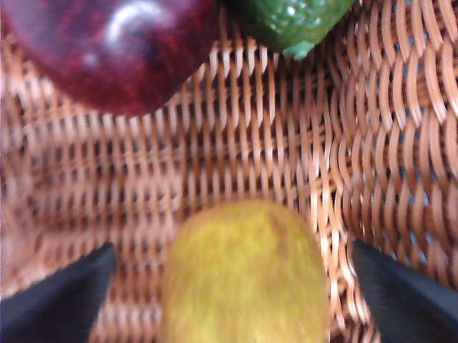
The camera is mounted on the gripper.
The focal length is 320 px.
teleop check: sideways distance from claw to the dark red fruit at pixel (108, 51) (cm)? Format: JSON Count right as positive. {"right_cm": -3.4}
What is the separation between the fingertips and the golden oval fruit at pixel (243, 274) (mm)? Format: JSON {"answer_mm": 28}
